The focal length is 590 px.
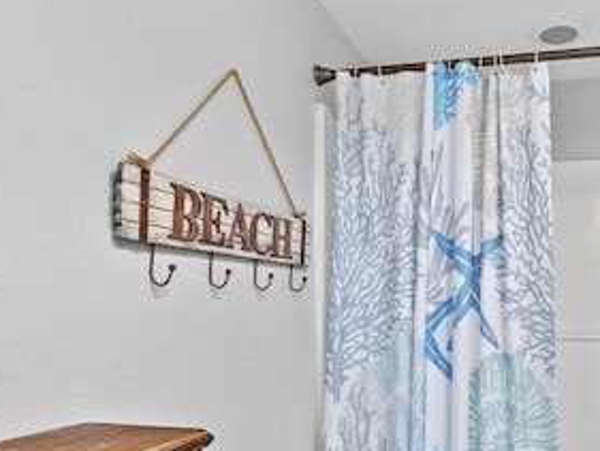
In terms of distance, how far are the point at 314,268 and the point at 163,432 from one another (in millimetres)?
978

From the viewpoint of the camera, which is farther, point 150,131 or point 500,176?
point 500,176

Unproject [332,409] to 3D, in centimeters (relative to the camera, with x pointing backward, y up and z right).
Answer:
(-175, -55, 10)

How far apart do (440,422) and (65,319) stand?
39.4 inches

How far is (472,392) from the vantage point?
155cm

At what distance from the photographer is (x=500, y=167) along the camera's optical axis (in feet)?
5.30

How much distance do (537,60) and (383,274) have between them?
746mm

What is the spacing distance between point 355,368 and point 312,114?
0.78m

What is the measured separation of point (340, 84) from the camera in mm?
1902

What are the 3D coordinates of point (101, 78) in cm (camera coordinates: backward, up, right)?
(-118, 24, -32)

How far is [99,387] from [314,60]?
1.24 metres

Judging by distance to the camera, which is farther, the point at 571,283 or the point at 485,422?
the point at 571,283

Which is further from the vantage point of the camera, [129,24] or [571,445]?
[571,445]

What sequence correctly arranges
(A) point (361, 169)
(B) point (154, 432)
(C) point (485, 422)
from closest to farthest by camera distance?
(B) point (154, 432)
(C) point (485, 422)
(A) point (361, 169)

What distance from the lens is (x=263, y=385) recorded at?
1.56 m

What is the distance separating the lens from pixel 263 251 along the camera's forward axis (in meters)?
1.54

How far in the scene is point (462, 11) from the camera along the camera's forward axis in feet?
6.47

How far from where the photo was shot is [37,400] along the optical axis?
0.99 m

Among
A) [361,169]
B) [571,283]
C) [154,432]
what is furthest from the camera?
[571,283]

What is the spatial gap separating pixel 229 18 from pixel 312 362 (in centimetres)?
94

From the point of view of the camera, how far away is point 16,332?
969 mm

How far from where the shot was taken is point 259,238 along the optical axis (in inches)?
59.8

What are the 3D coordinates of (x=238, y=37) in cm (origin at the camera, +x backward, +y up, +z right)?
(-158, 44, -12)
